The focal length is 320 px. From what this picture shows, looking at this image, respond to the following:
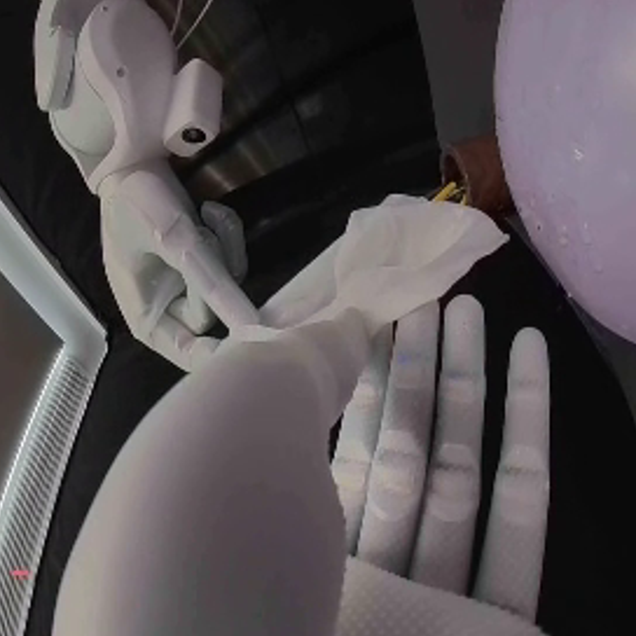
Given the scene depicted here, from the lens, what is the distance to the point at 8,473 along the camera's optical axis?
80.8cm

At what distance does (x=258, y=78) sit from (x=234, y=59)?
3.84 inches

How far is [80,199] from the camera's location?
1108 mm

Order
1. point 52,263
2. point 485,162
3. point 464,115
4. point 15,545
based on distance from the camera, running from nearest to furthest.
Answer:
1. point 485,162
2. point 464,115
3. point 15,545
4. point 52,263

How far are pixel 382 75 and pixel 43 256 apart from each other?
1.546 meters

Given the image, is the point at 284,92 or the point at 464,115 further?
the point at 284,92

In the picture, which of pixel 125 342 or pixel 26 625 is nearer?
pixel 26 625

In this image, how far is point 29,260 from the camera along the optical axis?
1076mm

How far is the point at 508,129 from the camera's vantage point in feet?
0.399

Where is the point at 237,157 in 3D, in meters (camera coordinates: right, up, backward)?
(-0.302, 0.513, -1.186)

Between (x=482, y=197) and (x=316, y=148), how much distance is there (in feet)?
3.173

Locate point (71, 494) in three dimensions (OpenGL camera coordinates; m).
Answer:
(-1.002, -0.526, -0.935)

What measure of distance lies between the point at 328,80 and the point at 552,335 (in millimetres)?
990

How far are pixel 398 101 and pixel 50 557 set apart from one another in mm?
1900

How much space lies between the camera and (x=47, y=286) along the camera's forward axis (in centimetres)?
115.3

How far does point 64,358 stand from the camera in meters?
1.192

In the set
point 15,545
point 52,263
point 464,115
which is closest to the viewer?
point 464,115

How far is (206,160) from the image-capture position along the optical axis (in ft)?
3.886

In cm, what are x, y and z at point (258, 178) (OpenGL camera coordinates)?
(-23.0, 45.6, -124.2)

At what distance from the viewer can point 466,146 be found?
0.323 meters

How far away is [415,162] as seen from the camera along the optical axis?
3.591ft

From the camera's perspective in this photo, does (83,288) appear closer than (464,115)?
No

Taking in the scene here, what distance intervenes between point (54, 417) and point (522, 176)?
163.1 cm
